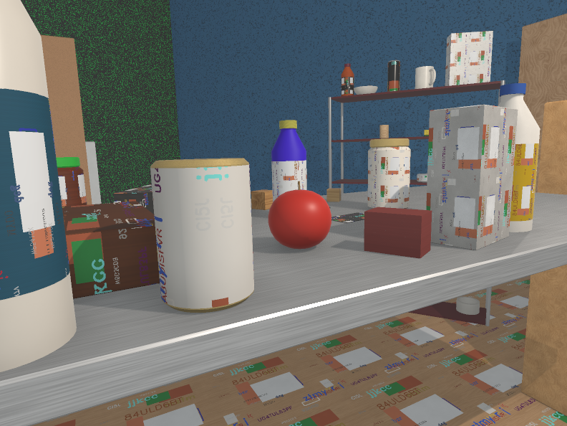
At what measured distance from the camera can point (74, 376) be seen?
210 mm

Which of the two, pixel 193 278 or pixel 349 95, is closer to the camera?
pixel 193 278

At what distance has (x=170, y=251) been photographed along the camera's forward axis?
26.7 cm

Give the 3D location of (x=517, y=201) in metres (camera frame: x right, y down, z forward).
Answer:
(0.308, -0.015, 0.496)

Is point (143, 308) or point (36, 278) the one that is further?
point (143, 308)

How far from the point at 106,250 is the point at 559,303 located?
46.60 inches

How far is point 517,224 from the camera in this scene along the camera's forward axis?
0.500 meters

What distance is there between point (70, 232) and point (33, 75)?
13.6cm

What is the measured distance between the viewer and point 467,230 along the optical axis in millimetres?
422

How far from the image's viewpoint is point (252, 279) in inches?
11.68

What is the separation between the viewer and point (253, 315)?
266 mm

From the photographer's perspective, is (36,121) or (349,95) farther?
(349,95)

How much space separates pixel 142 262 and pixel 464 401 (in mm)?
1161

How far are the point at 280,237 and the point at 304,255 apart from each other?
0.034 metres

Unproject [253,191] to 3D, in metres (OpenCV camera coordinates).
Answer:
(-0.062, -0.043, 0.765)

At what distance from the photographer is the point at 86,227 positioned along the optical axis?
324 millimetres

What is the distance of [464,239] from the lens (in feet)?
1.398
